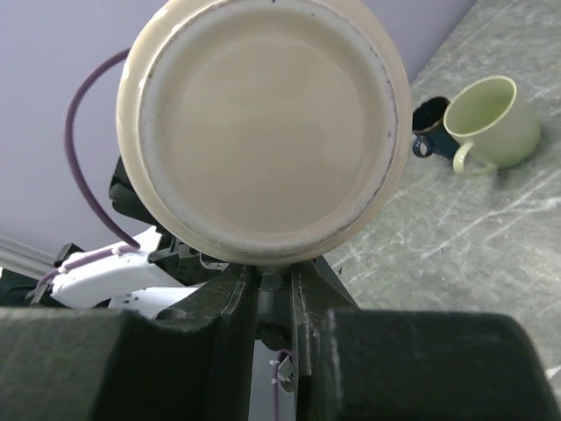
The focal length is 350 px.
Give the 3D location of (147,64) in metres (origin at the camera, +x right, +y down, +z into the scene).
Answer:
(-0.036, -0.037, 0.087)

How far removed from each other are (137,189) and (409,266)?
1.503ft

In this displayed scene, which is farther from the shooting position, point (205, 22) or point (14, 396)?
point (205, 22)

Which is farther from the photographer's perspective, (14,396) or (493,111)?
(493,111)

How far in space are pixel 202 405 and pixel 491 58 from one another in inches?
26.73

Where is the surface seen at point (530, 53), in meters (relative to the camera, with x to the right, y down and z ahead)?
(0.363, -0.232, 0.508)

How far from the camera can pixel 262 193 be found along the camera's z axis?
0.102m

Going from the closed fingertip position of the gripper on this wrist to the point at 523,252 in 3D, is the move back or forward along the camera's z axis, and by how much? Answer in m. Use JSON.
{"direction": "forward", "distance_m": 0.233}

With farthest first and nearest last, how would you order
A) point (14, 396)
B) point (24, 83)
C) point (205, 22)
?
point (24, 83)
point (205, 22)
point (14, 396)

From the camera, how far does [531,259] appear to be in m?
0.372

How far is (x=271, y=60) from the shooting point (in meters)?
0.091

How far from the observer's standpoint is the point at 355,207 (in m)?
0.103

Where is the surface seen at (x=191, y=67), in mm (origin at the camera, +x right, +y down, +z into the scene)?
(-25, -37, 90)

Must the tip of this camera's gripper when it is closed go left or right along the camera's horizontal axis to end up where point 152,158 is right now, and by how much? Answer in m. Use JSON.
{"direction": "left", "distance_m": 0.032}

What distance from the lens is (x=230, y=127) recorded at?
0.096 meters

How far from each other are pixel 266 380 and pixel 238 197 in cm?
58.1

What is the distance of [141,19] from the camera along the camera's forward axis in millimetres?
555

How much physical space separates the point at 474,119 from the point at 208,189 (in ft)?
1.569

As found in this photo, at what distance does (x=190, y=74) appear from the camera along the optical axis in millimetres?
91

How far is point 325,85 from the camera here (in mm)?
94

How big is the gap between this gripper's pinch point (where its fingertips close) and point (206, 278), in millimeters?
231

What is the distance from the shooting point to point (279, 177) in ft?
0.331

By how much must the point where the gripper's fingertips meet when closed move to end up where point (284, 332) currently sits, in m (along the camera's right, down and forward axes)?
(0.002, 0.149, 0.315)

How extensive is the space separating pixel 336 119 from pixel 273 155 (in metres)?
0.020

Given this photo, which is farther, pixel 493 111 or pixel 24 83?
pixel 24 83

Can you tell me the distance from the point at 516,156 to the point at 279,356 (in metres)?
0.475

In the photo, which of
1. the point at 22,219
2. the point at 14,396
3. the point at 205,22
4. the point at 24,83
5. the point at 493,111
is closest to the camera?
the point at 14,396
